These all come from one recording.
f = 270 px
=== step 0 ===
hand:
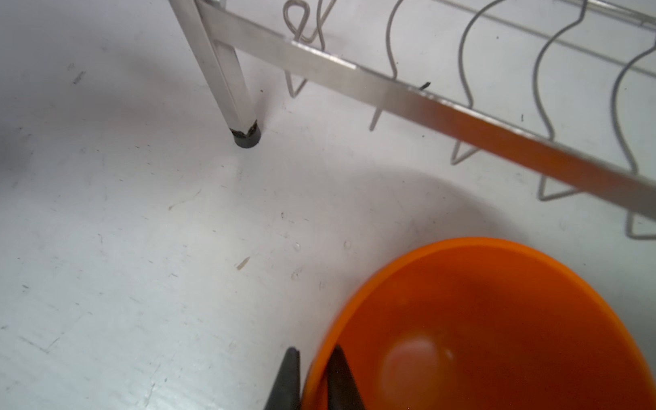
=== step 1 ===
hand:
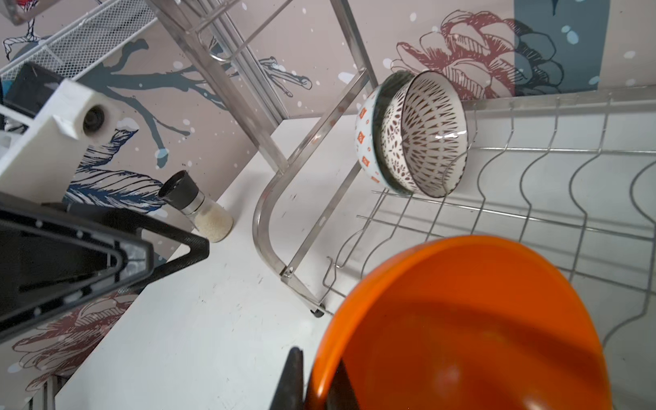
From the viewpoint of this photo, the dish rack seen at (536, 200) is 29 cm away.
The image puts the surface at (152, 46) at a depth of 54 cm.
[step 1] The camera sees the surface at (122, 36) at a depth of 47 cm.
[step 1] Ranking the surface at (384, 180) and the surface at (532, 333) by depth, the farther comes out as the surface at (384, 180).
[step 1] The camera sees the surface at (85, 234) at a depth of 12 cm.
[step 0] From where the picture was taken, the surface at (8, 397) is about 12 cm away.
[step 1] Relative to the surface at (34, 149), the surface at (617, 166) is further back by 12 cm.
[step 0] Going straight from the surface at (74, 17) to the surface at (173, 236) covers 17 cm.
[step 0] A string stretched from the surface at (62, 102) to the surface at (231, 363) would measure 18 cm.
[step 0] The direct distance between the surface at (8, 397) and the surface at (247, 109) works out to 17 cm.
